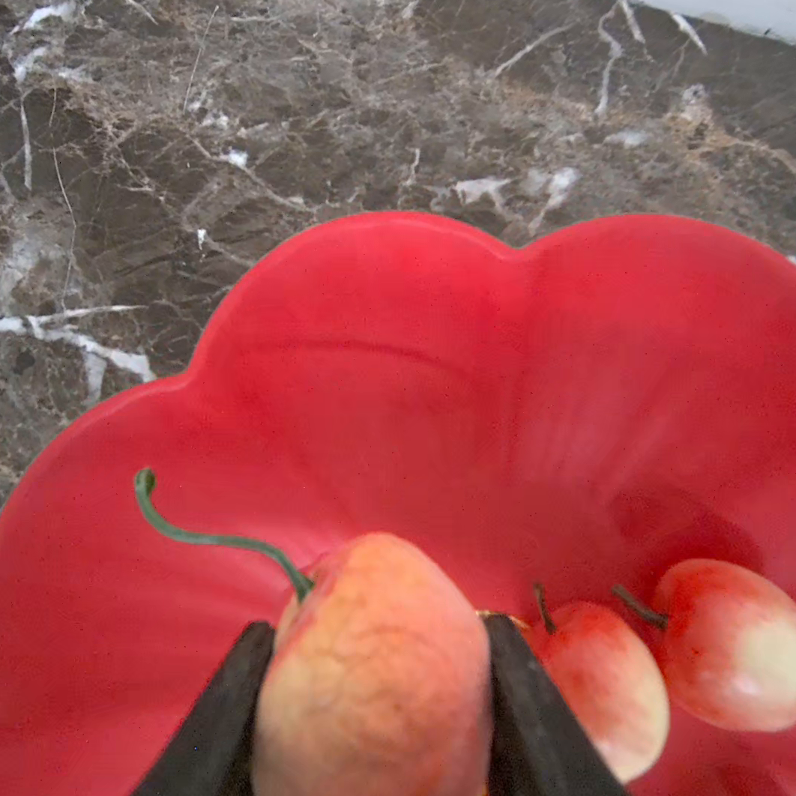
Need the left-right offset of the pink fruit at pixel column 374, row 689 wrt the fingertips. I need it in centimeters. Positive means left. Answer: 0.1
